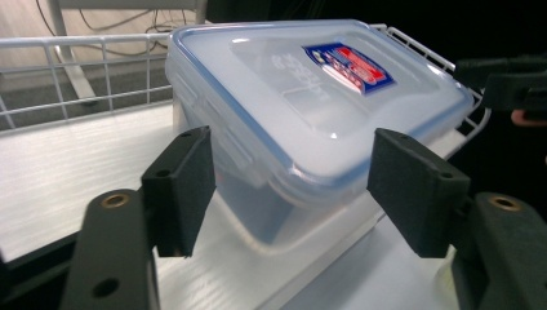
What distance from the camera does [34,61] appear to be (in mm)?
1339

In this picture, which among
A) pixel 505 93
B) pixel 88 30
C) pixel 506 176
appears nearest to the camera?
pixel 505 93

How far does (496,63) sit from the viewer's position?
230mm

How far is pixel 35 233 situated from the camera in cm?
29.4

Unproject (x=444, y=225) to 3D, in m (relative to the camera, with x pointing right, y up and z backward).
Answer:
(0.050, -0.021, -0.081)

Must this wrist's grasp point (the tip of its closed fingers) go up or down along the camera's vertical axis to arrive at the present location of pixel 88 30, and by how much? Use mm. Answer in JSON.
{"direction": "up", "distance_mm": 737}

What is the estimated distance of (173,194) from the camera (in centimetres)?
7.9

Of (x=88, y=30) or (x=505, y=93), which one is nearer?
(x=505, y=93)

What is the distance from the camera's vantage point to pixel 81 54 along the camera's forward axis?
4.845ft

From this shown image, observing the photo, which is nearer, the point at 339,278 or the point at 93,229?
the point at 93,229

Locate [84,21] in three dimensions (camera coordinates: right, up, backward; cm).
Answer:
(-112.2, 79.5, -165.5)

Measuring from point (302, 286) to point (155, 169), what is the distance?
308 millimetres

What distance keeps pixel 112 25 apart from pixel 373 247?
201.7cm

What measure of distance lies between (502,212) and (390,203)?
3.5 cm

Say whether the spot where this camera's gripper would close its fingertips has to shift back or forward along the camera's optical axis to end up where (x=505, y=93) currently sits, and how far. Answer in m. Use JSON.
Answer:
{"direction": "forward", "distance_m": 0.087}

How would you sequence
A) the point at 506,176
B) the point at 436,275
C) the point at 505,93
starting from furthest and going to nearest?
the point at 506,176
the point at 436,275
the point at 505,93

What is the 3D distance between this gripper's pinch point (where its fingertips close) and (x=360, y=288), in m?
0.329

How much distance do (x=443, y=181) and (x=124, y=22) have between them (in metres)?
2.183

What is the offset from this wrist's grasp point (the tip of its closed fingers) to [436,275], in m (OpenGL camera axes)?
(0.240, -0.178, -0.310)

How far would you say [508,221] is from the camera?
2.55 inches

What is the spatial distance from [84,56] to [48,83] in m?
0.280

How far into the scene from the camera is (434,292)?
1.316 ft

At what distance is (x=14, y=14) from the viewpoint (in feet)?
4.969

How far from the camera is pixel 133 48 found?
1655mm

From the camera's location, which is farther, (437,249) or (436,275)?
(436,275)

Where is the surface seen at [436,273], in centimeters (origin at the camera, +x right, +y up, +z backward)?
(25.3, -18.3, -42.6)
